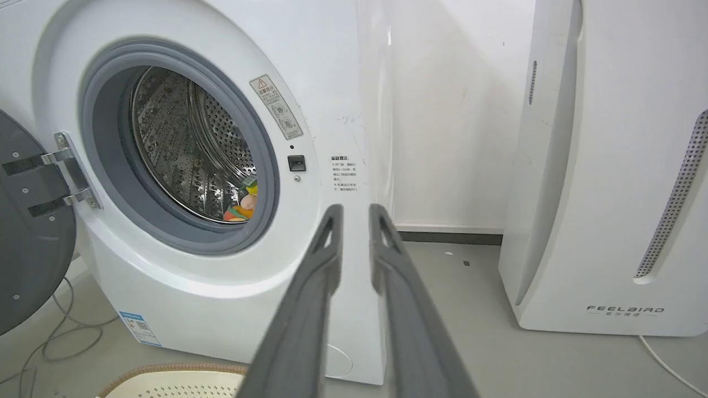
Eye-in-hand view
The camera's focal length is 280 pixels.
Estimate how far from the lens the point at column 610, row 209 is. Tell me briefly.
=> 44.4 centimetres, roughly.
Which has the larger depth value, the point at column 92, row 90 or the point at column 220, row 132? Tell me briefly.
=> Probably the point at column 220, row 132.
How much distance separates the camera from the point at column 232, row 307? Tell me briefly.
=> Approximately 50.6 centimetres.
How far is the point at column 296, row 34 to the point at column 220, row 132? Tell me briefly.
=> Close to 46.2 centimetres.
What's the distance to the point at column 270, row 42 from the camera position? Tell me briefly.
=> 28.9 centimetres or so.
Quick one: the point at column 296, row 34 or the point at column 450, row 200, which is farther out from the camera? Tell me briefly.
=> Looks like the point at column 450, row 200.
